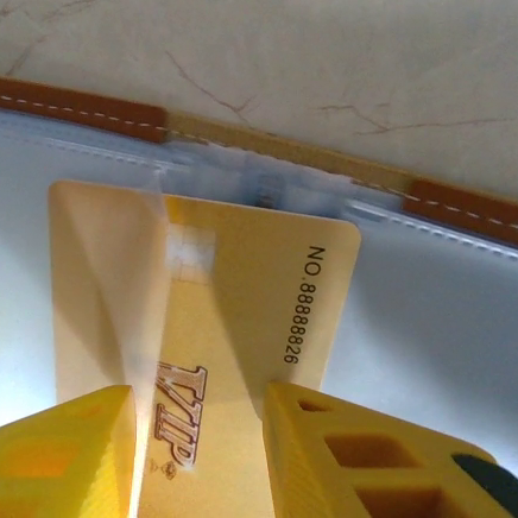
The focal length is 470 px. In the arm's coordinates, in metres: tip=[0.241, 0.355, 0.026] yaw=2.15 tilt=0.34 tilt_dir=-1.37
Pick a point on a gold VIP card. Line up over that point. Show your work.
Gold VIP card: pixel (256, 292)
Where the gripper would land: (201, 403)
Offset right in the picture ≈ 0.011 m
Offset up in the picture ≈ 0.026 m
Picture right, in the arm's axes = (cos(yaw), sin(yaw)) = (cos(2.15), sin(2.15)) = (-0.547, 0.837)
Picture up, in the arm's axes = (-sin(yaw), cos(yaw)) = (-0.837, -0.547)
Move = offset right · picture right + offset up · picture up = 0.011 · (-0.547, 0.837) + 0.026 · (-0.837, -0.547) = (-0.028, -0.005) m
Target = tip + move = (0.241, 0.355) + (-0.028, -0.005) = (0.213, 0.350) m
Length of the move = √((-0.028)² + (-0.005)²) = 0.028 m
Already lined up (within 0.02 m)? 0.028 ≥ 0.02, so no
